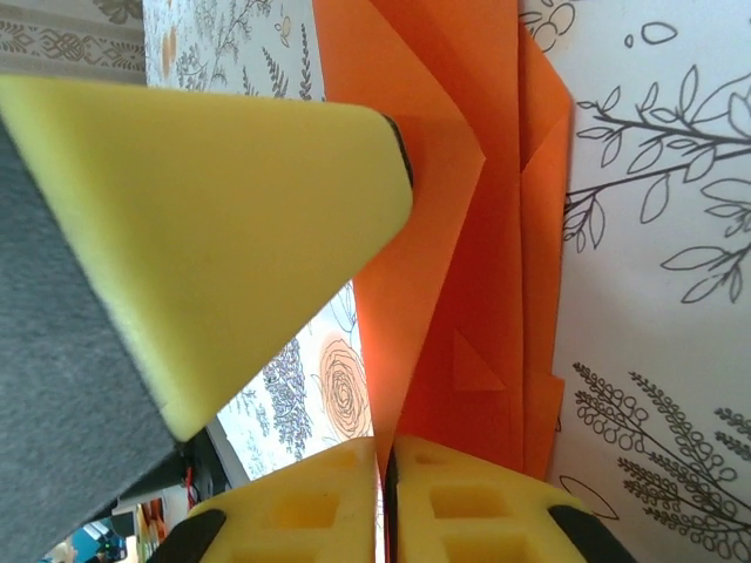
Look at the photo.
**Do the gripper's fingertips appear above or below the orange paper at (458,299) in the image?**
Below.

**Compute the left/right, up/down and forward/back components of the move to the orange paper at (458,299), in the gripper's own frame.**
Right by 16 millimetres, up by 27 millimetres, forward by 16 millimetres.

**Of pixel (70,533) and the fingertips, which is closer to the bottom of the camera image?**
Pixel (70,533).

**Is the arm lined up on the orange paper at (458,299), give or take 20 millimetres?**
No.

